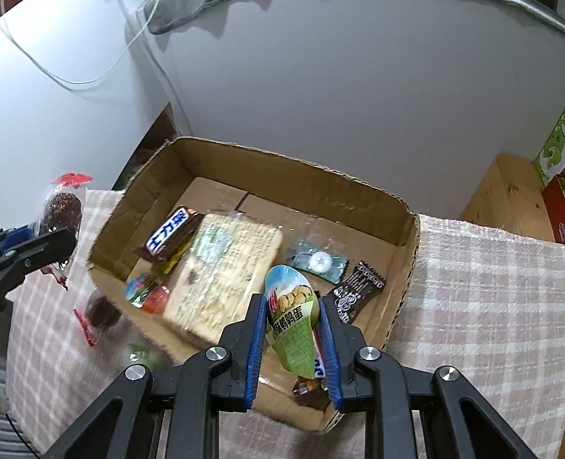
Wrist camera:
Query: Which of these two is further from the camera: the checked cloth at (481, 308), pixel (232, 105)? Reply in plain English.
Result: Comparing pixel (232, 105) and the checked cloth at (481, 308), the more distant object is pixel (232, 105).
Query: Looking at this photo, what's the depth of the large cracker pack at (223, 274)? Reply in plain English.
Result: The large cracker pack at (223, 274) appears at a camera distance of 0.19 metres.
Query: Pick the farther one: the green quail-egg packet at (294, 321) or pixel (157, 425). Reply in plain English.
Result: Comparing pixel (157, 425) and the green quail-egg packet at (294, 321), the more distant object is the green quail-egg packet at (294, 321).
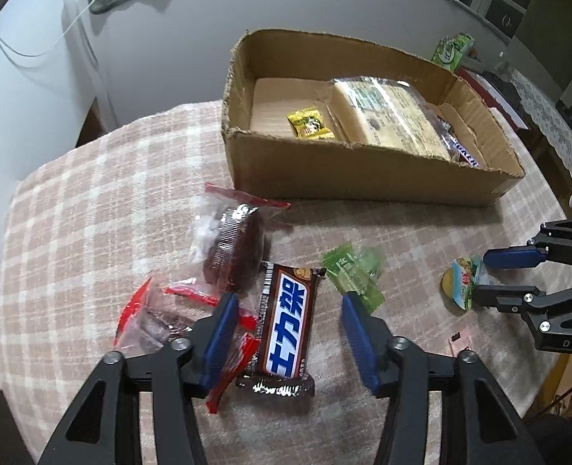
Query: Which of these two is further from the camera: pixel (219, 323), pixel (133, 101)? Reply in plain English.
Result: Comparing pixel (133, 101) and pixel (219, 323), the more distant object is pixel (133, 101).
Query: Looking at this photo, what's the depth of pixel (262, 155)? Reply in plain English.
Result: Pixel (262, 155) appears at a camera distance of 0.12 metres.
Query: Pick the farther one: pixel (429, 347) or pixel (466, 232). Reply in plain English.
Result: Comparing pixel (466, 232) and pixel (429, 347), the more distant object is pixel (466, 232).
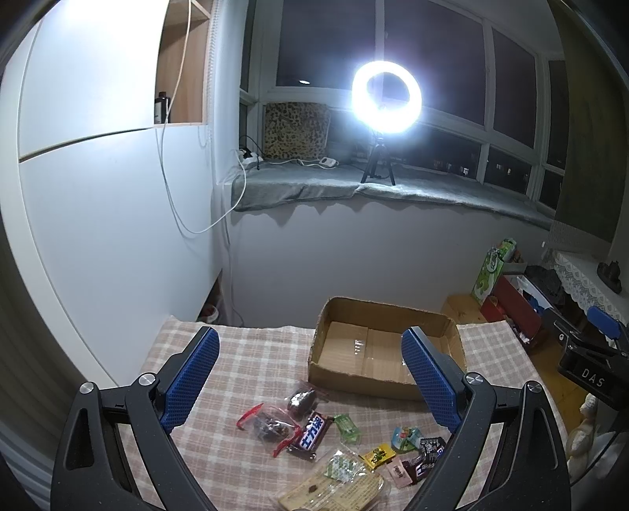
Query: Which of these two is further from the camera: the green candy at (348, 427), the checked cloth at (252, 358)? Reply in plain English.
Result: Comparing the checked cloth at (252, 358) and the green candy at (348, 427), the more distant object is the checked cloth.
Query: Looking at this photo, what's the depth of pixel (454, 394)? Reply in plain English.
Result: Pixel (454, 394) appears at a camera distance of 0.06 metres.
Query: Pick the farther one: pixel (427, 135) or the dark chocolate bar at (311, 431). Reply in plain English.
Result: Comparing the dark chocolate bar at (311, 431) and pixel (427, 135), the more distant object is pixel (427, 135).
